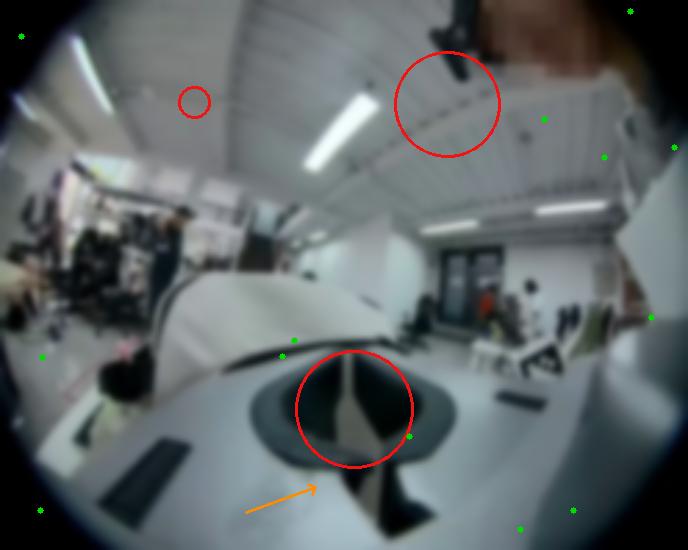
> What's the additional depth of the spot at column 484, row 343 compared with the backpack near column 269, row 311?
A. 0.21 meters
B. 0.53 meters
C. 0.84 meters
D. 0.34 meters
C. 0.84 meters
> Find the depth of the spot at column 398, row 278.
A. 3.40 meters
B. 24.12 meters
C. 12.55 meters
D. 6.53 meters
A. 3.40 meters
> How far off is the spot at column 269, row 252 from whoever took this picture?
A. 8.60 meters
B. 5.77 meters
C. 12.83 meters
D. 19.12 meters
B. 5.77 meters
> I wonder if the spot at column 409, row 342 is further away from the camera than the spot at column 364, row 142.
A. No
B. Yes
B. Yes
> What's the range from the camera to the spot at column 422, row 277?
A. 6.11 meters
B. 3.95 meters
B. 3.95 meters
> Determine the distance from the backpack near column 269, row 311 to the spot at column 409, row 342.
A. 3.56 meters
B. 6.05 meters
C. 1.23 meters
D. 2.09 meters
A. 3.56 meters
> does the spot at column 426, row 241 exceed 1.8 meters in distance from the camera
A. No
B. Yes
B. Yes
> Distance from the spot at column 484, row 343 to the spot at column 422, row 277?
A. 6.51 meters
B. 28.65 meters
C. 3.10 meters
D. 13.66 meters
C. 3.10 meters
